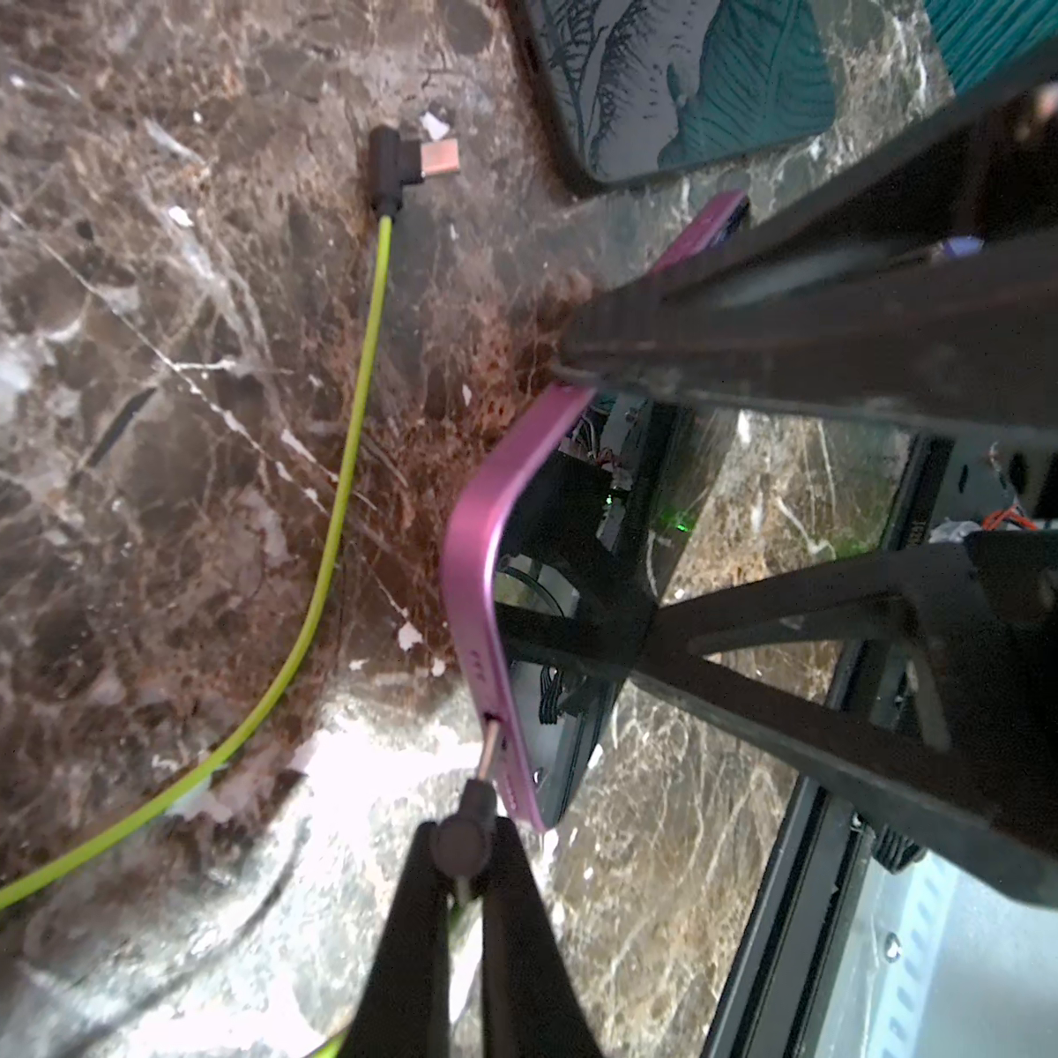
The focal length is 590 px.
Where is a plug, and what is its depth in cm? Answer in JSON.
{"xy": [401, 160], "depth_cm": 13.1}
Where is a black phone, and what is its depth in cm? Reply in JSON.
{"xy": [671, 85], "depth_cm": 18.6}
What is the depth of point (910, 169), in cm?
8.2
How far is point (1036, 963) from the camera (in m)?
0.322
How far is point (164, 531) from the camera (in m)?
0.110
